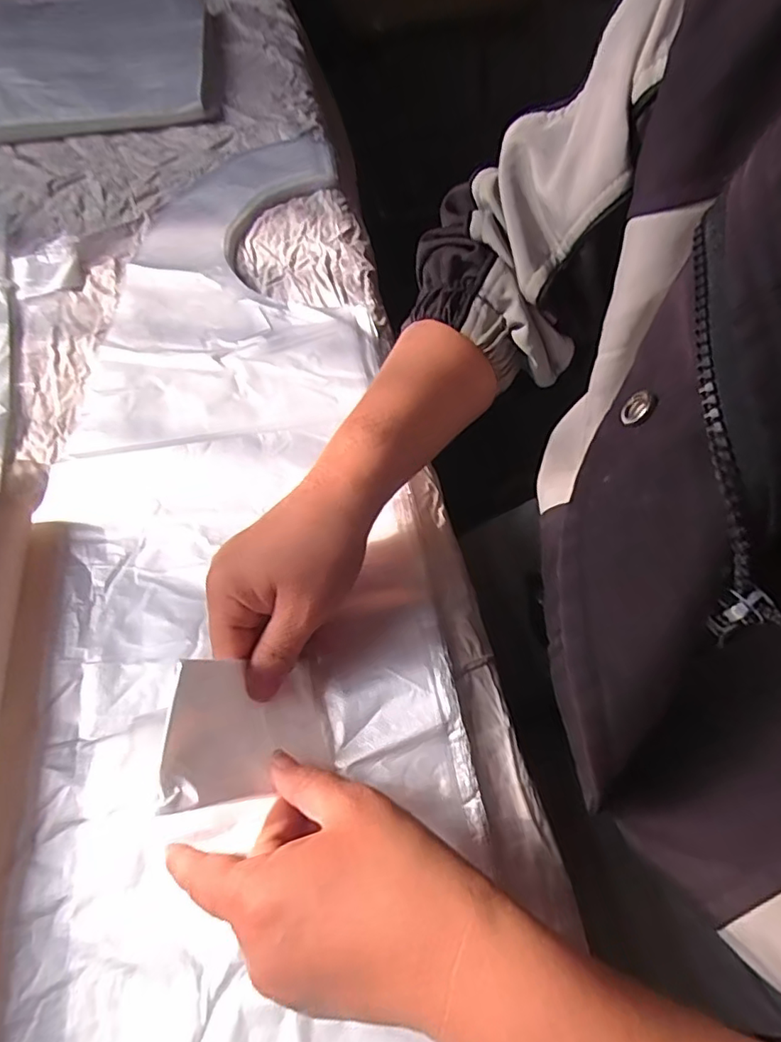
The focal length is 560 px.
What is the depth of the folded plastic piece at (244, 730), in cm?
26.4
